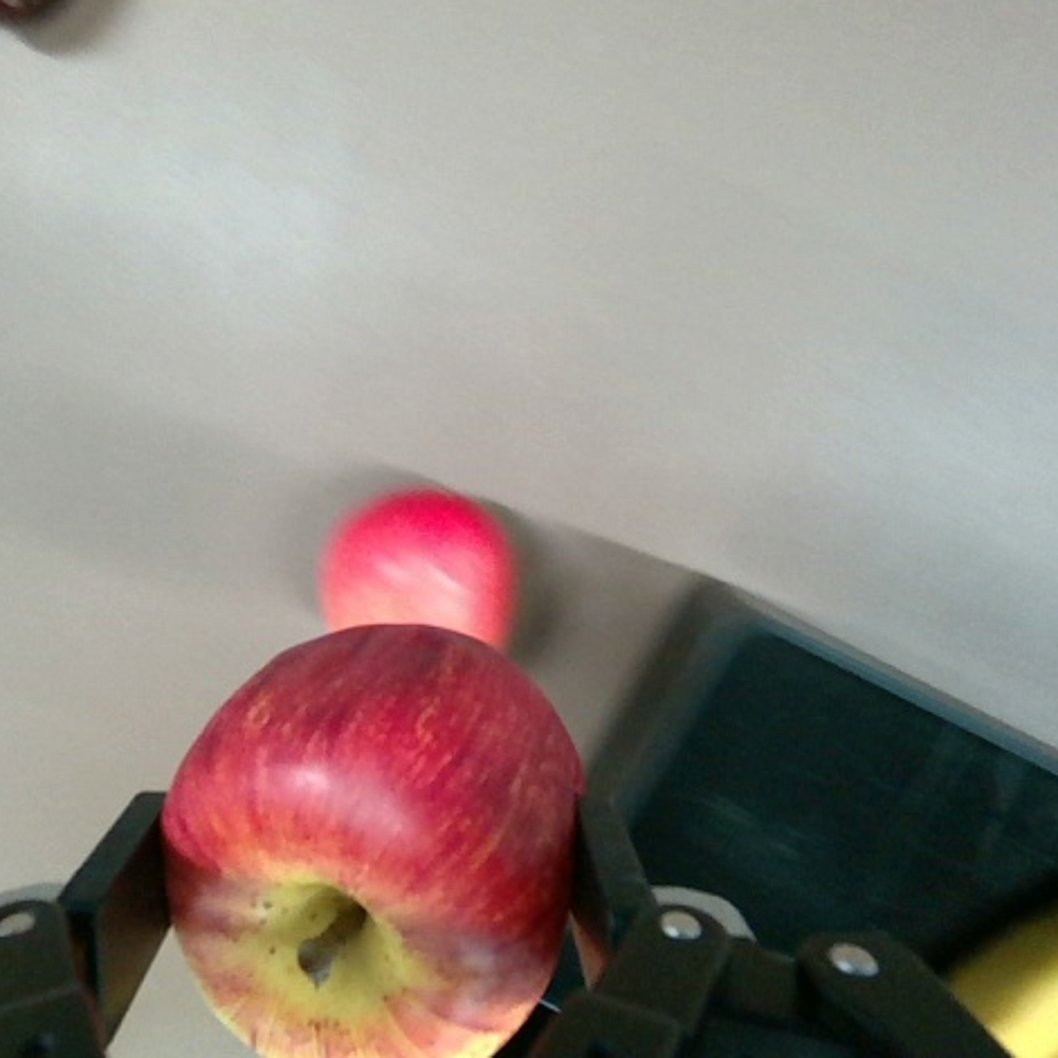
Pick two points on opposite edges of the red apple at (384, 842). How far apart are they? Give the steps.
Real size ≈ 6.4 cm
Opposite edges: (165, 842), (571, 842)
Size in pixels = 571 − 165 = 406 px
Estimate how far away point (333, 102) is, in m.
0.358
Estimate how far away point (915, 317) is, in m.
0.340
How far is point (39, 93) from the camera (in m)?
0.375
